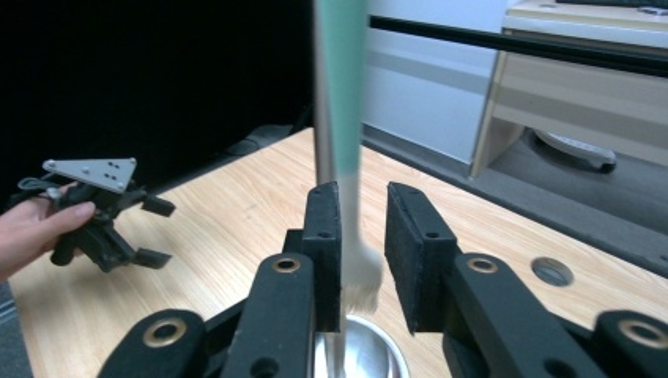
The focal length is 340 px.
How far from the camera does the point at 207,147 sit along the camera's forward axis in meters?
1.441

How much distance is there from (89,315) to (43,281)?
10.7 centimetres

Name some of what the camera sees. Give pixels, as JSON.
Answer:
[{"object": "utensil", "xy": [341, 77]}]

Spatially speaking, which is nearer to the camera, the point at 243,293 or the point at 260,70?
the point at 243,293

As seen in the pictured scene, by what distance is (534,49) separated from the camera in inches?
38.79

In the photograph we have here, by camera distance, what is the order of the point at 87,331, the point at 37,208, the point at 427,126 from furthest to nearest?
1. the point at 427,126
2. the point at 87,331
3. the point at 37,208

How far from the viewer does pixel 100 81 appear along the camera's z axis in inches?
40.98

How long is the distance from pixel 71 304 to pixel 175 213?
0.605 feet

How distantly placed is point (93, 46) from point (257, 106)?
679 mm

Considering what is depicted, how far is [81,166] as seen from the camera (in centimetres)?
35.5

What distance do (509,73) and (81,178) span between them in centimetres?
153.8

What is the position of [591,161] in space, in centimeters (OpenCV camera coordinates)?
(134.2, -14.1, 176.6)

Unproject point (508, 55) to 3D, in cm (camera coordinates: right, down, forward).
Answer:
(71.7, -54.5, 139.8)

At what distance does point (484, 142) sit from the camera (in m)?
1.623

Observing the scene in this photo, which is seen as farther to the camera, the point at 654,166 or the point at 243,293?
the point at 654,166

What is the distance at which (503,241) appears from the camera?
49.6 centimetres

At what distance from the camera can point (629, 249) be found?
1347mm

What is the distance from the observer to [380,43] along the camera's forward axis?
68.39 inches
